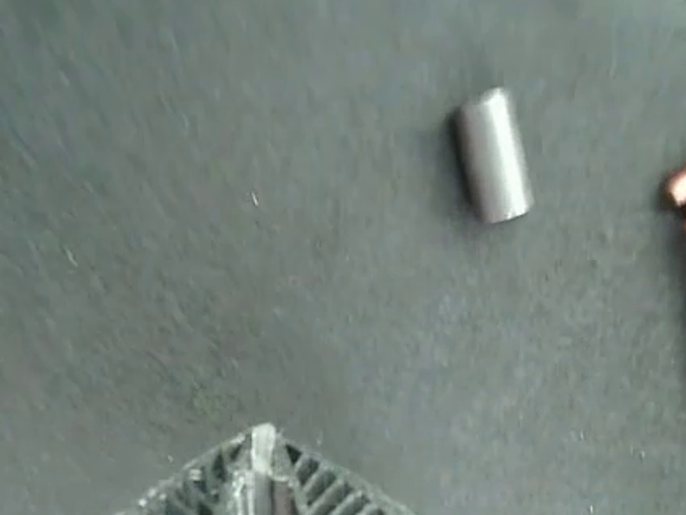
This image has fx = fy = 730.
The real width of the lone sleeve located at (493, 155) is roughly 1.8 cm.
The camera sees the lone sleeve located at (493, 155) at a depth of 22.2 cm.
